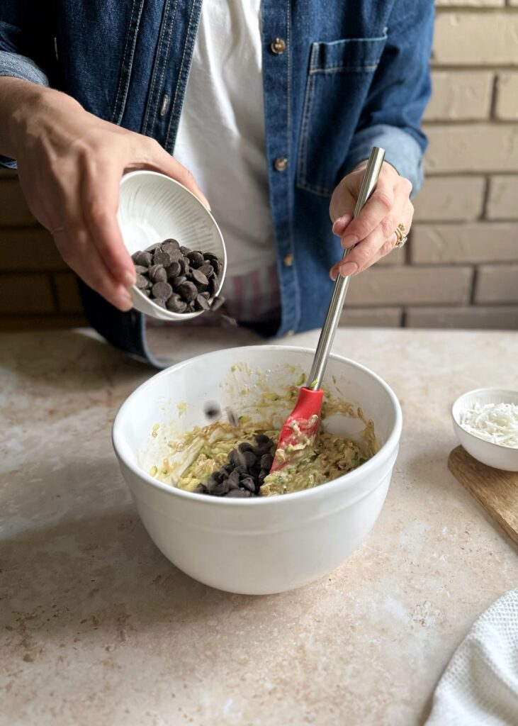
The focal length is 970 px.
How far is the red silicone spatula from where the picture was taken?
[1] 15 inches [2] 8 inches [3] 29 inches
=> [3] 29 inches
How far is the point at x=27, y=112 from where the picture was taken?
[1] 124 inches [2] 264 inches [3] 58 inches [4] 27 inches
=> [4] 27 inches
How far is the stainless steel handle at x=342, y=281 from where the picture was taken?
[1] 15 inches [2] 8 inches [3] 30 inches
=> [3] 30 inches
